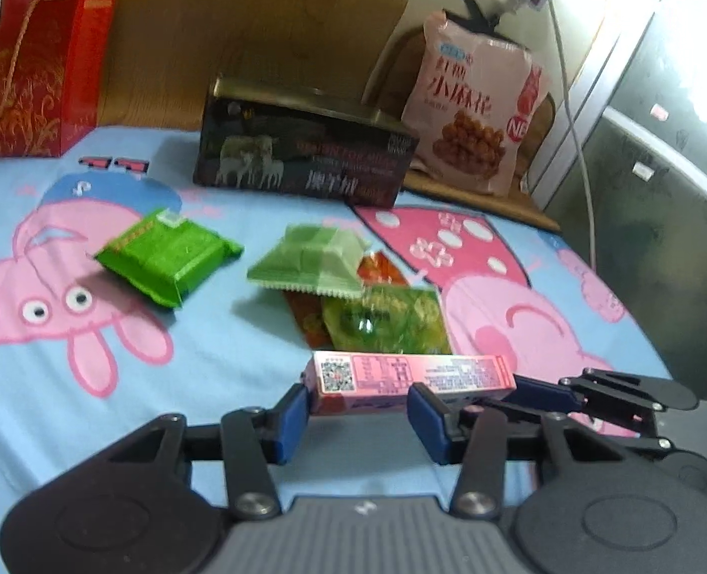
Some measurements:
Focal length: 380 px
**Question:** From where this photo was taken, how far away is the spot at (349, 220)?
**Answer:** From the viewpoint of this photo, the spot at (349, 220) is 33.2cm away.

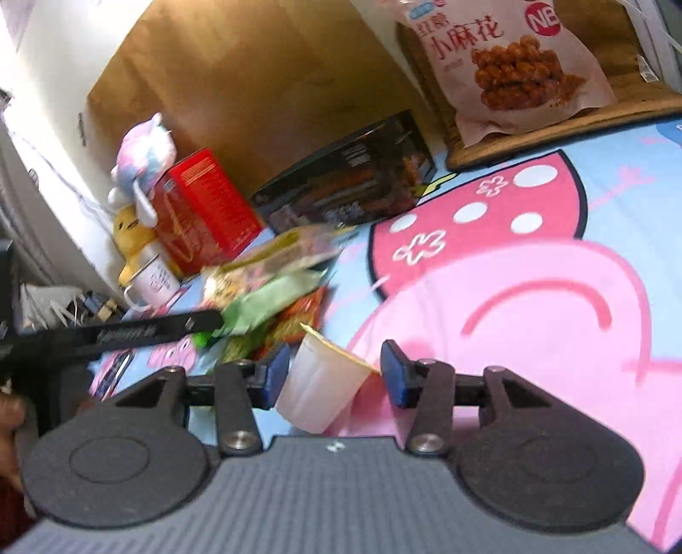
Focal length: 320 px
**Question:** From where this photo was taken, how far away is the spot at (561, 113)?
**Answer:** From the viewpoint of this photo, the spot at (561, 113) is 24.6cm away.

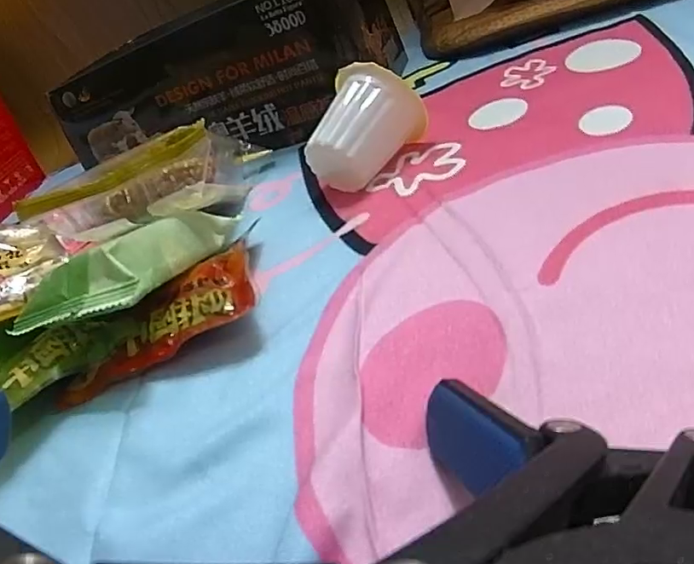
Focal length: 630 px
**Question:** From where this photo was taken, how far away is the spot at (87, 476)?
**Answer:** From the viewpoint of this photo, the spot at (87, 476) is 18.2cm away.

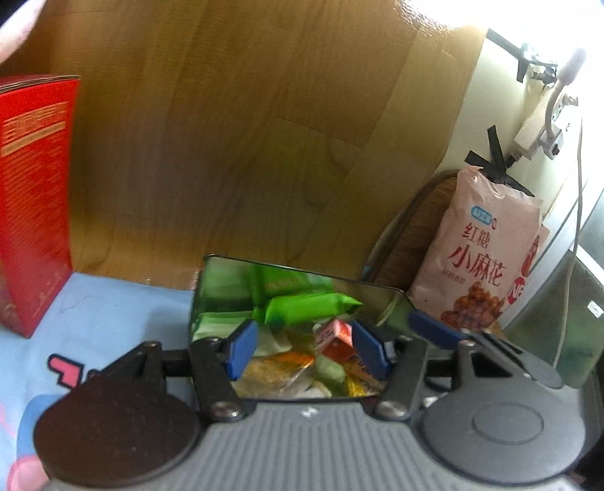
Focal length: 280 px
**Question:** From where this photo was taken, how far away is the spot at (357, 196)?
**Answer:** From the viewpoint of this photo, the spot at (357, 196) is 28.9cm away.

